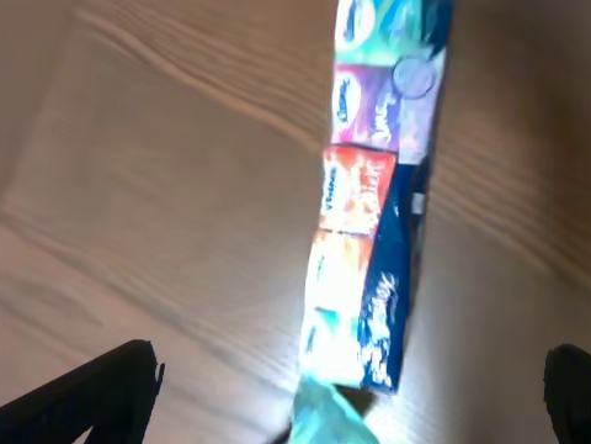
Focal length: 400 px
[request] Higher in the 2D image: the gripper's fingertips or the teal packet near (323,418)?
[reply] The gripper's fingertips
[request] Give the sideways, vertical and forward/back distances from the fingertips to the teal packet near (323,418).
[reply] 2.0 cm to the left, 19.6 cm down, 13.6 cm forward
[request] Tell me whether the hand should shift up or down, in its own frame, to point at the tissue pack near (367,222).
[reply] Down
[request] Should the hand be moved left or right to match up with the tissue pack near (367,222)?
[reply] Right
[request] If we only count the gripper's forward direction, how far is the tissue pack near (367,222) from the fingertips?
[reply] 16.0 cm
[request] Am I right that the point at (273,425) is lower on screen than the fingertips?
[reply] Yes
